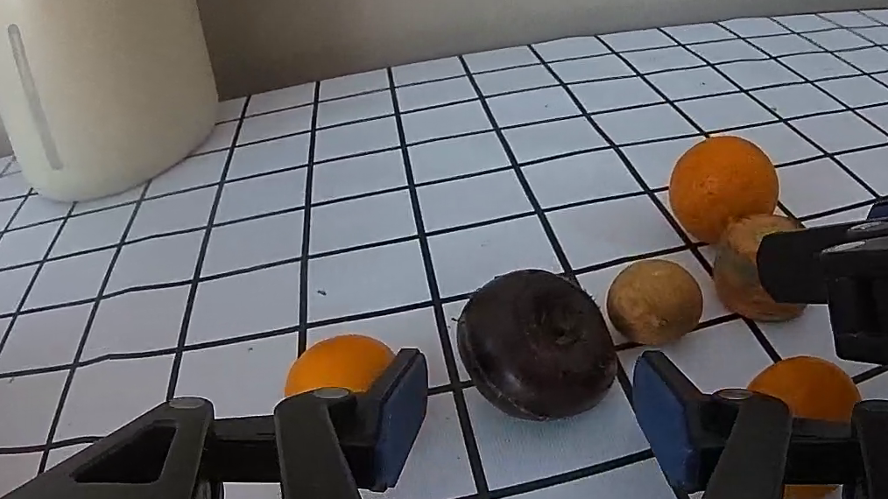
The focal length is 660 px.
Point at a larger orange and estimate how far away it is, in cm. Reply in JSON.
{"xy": [722, 177], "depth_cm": 21.9}
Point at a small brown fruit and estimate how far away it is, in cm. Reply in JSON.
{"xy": [654, 304], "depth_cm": 18.6}
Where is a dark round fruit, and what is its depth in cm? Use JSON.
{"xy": [532, 339], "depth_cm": 16.7}
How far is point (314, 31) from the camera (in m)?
0.422
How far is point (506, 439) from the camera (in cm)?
17.1
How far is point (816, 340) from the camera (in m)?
0.192
